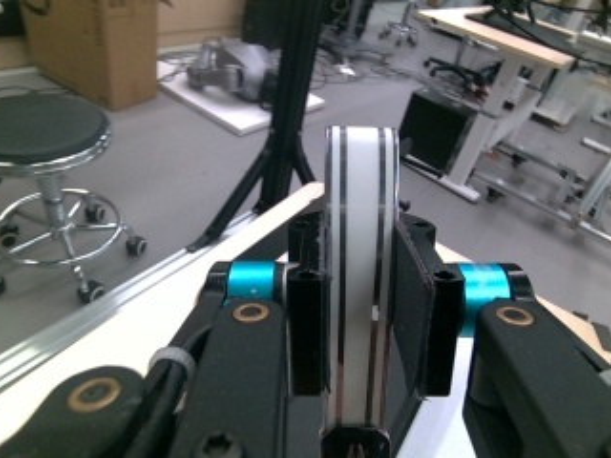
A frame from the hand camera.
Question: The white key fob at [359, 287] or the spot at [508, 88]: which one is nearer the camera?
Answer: the white key fob at [359, 287]

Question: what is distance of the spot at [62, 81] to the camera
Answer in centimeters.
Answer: 206.2 centimeters or so.

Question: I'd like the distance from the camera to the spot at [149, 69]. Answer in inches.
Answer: The camera is 80.4 inches from the spot at [149, 69].

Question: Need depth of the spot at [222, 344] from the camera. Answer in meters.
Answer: 0.063 meters from the camera.

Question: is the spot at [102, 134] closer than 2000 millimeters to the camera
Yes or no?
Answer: Yes

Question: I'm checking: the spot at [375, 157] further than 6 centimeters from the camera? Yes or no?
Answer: Yes

